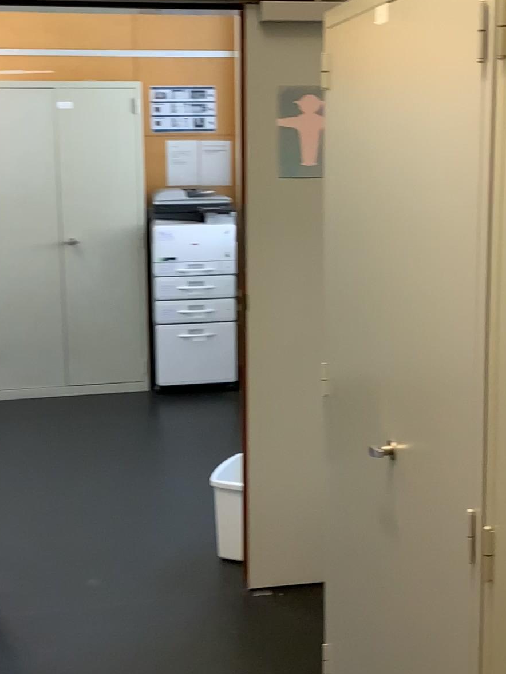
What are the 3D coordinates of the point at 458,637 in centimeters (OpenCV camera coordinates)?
(34, 50, 157)

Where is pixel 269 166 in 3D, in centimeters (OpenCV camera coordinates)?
(5, -56, 298)

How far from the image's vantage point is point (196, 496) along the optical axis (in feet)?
13.5

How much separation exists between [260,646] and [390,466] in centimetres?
127

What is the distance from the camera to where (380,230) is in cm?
187

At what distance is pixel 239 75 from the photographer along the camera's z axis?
2.95 metres

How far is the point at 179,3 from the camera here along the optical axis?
9.12ft

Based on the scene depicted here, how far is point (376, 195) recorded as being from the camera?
1.88m

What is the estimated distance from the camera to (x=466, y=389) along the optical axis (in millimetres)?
1481

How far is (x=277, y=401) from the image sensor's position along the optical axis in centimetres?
316

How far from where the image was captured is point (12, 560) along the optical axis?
3.46 m

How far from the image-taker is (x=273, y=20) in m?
2.86

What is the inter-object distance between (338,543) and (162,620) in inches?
39.8

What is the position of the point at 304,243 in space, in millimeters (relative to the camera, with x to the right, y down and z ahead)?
(171, -315, 3044)
